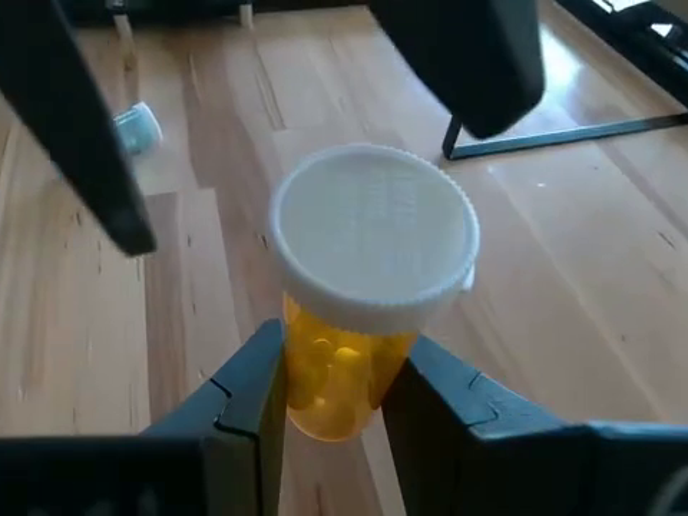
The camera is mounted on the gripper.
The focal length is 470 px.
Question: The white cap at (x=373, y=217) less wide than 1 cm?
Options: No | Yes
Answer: No

